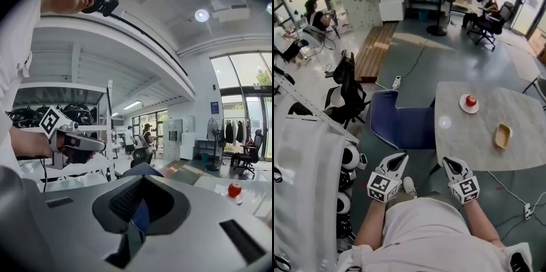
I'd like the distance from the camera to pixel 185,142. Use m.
Approximately 2.73 m.

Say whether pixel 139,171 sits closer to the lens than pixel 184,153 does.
Yep

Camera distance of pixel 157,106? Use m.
Looks like 4.18 m.

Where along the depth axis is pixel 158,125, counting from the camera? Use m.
4.66 m from the camera.

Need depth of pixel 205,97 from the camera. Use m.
Maybe 2.35 m.

